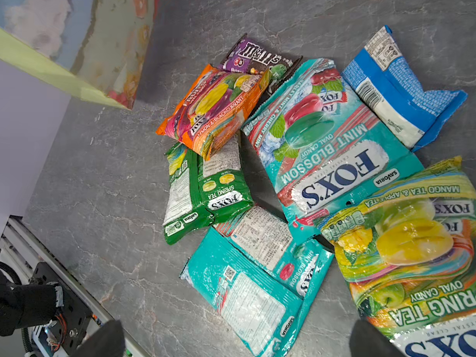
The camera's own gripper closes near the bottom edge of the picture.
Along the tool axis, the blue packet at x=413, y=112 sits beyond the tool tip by 17.9 cm.
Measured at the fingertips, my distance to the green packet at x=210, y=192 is 21.4 cm.
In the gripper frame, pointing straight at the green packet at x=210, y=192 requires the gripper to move down.
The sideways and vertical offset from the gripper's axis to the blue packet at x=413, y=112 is 16.1 cm right and 4.0 cm up.
